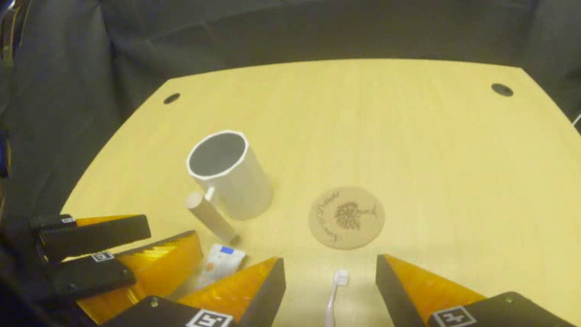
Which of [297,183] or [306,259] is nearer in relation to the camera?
[306,259]

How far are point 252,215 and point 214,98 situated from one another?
1.251ft

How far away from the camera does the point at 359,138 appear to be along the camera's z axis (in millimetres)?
352

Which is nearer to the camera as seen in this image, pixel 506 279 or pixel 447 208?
pixel 506 279

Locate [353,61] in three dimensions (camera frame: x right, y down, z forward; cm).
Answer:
(15.5, -29.4, 56.6)

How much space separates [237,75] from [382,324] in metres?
0.666

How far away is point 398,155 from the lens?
1.032ft

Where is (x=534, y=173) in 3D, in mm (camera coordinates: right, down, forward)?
(341, 25, 221)

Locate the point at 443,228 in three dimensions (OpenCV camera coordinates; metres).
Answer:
(0.163, 0.085, 0.223)

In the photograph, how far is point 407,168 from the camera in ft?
0.964

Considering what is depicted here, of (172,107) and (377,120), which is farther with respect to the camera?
(172,107)

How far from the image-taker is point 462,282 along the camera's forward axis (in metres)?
0.174

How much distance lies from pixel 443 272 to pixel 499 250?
0.074m

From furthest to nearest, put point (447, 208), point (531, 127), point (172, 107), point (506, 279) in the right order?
point (172, 107) → point (531, 127) → point (447, 208) → point (506, 279)

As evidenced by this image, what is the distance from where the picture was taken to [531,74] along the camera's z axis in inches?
15.10

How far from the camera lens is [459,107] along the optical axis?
360 millimetres

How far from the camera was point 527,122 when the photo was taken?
0.956 ft

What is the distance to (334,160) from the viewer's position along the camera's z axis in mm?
332

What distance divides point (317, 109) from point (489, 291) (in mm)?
407

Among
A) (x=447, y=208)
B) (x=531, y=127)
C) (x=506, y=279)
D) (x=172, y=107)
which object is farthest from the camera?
(x=172, y=107)

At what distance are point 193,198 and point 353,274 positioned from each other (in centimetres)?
17.0

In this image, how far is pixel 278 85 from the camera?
20.93 inches

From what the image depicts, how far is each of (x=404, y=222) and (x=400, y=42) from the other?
0.529m
